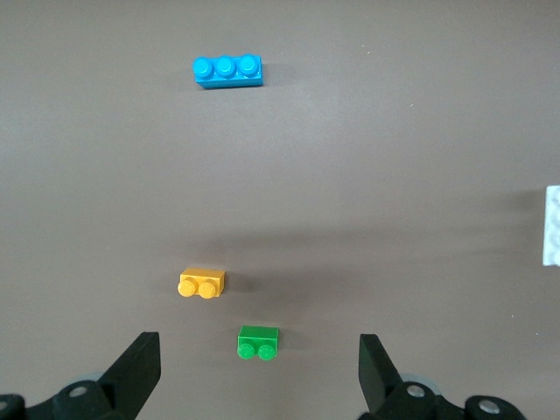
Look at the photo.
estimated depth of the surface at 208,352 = 58.0 centimeters
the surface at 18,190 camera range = 54.6 centimeters
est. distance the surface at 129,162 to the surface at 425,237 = 48.6 centimeters
